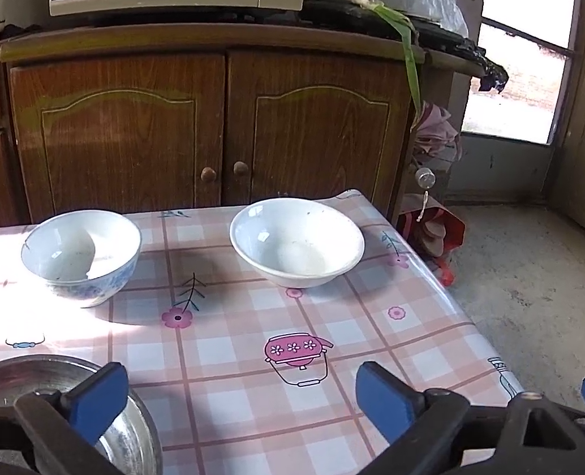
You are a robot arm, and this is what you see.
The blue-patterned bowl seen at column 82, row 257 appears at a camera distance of 43.6 cm.
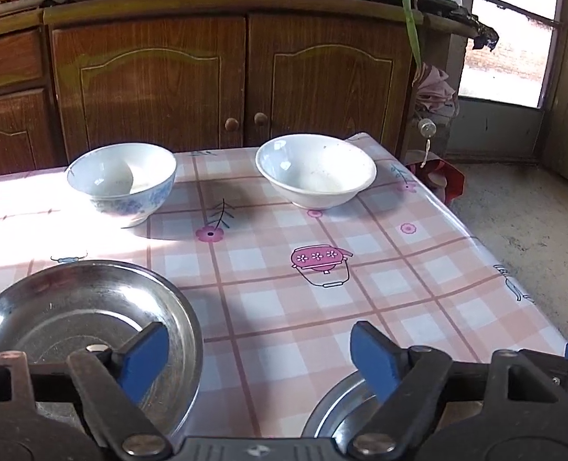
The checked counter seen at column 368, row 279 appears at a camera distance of 38.8 cm.
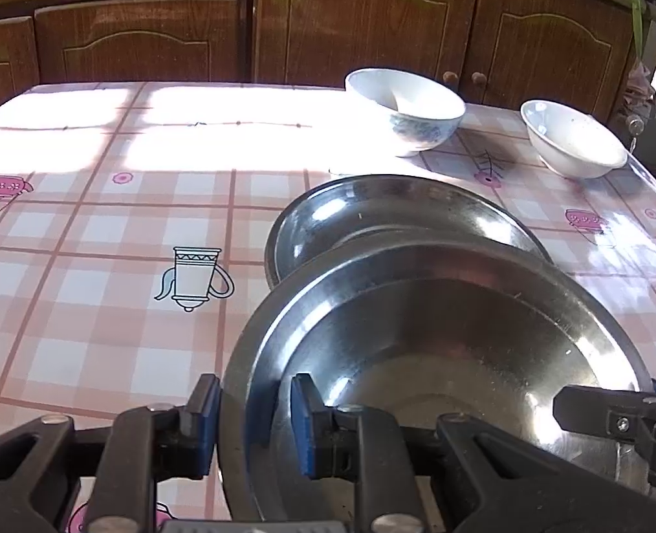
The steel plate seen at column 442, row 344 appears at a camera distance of 20.2 cm.
